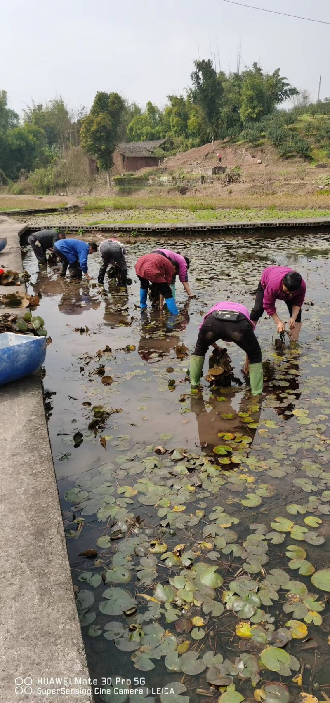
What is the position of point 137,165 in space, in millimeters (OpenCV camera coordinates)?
(-3374, -22493, 54188)

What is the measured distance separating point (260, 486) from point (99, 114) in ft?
156

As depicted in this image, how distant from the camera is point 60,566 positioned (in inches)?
87.4

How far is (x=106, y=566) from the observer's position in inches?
106

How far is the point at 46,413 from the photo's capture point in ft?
15.2

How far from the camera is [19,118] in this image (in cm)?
7950

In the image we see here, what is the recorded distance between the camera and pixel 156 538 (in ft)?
9.48

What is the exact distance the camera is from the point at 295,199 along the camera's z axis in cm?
2856

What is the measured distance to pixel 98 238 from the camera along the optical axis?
16.8m

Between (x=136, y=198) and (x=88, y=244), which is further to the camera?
(x=136, y=198)

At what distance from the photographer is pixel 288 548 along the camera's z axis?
2.79m

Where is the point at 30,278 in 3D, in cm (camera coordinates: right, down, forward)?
(-347, -189, 1152)

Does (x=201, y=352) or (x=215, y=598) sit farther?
(x=201, y=352)

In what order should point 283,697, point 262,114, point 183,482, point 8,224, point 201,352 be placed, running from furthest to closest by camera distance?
point 262,114 > point 8,224 > point 201,352 > point 183,482 > point 283,697

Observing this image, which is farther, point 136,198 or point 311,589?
point 136,198

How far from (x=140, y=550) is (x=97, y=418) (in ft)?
6.00

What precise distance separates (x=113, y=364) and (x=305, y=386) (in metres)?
2.44

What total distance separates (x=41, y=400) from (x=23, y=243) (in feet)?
50.3

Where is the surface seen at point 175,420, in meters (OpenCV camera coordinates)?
(0.11, 0.69, 4.45)

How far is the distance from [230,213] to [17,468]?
21.7 meters

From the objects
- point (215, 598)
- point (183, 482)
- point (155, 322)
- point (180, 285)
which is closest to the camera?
point (215, 598)

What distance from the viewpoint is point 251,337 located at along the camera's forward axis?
440cm

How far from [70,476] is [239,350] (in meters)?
3.39
